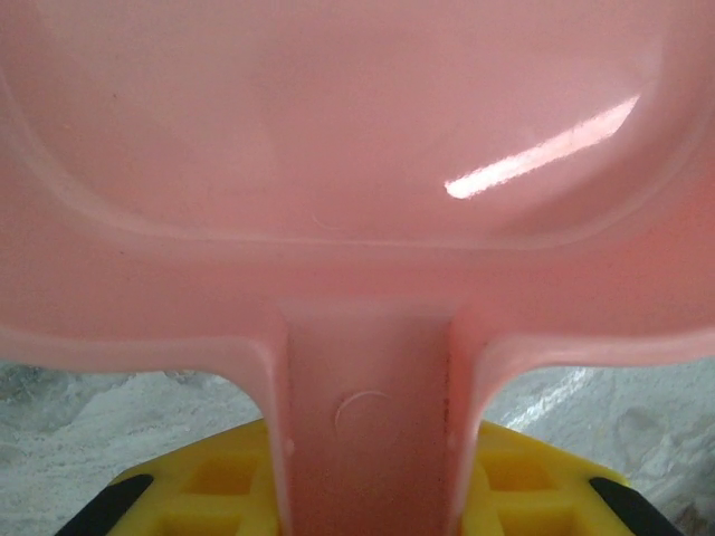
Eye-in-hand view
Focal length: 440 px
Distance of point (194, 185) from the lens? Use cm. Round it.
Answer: About 8 cm
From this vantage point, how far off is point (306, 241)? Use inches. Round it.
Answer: About 3 in
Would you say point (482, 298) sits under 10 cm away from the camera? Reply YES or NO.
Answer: YES
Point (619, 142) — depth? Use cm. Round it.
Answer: About 8 cm
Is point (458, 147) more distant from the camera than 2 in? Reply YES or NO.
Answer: YES
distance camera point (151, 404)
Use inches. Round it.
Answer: About 10 in
